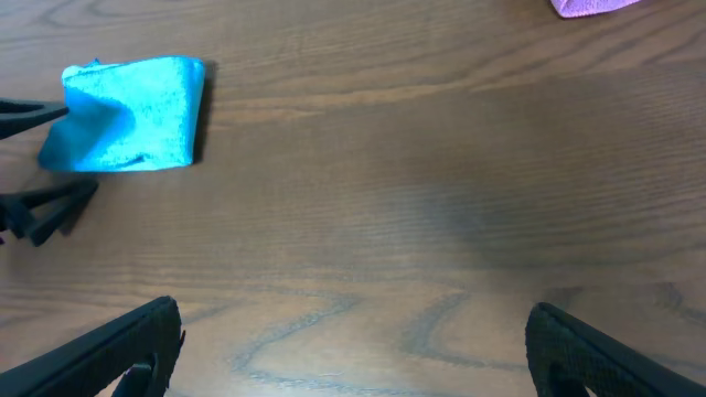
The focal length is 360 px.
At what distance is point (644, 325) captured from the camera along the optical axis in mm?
233

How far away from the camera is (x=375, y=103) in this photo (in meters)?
0.344

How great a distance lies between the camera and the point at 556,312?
3.31 inches

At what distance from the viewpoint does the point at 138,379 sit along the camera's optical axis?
82mm

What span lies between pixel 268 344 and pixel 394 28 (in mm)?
328

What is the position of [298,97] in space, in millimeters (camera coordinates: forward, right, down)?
(367, -53, -102)

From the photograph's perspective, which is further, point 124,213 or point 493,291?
point 124,213

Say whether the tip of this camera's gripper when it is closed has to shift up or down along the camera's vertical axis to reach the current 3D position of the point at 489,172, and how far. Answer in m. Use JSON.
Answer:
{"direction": "up", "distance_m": 0.055}

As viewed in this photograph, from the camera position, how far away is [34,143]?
429 millimetres

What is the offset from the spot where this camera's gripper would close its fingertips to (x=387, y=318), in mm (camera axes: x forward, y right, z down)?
(175, 29, 57)

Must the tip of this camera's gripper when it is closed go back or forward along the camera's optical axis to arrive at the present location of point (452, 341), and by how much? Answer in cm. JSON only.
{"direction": "forward", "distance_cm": 15.9}

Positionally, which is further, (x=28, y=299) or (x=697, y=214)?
(x=28, y=299)

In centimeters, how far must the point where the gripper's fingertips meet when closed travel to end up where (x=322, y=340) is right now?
19.5

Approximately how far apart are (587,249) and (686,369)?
86mm

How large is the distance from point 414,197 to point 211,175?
0.200m

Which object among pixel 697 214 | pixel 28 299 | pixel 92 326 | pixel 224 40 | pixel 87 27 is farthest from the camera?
pixel 87 27

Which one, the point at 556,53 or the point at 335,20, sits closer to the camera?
the point at 556,53

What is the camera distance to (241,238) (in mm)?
321

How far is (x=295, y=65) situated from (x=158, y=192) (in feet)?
0.635

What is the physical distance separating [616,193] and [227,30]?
0.433 meters

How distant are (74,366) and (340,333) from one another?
228mm

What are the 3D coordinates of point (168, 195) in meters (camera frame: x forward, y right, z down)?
(0.356, -0.181, -0.001)

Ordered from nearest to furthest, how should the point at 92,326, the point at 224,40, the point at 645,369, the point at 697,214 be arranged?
the point at 645,369 < the point at 697,214 < the point at 92,326 < the point at 224,40

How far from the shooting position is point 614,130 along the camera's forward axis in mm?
285

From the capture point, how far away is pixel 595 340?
7.1 centimetres

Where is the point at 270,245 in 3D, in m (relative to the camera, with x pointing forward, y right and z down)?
(0.312, -0.069, 0.042)

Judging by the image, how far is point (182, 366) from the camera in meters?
0.289
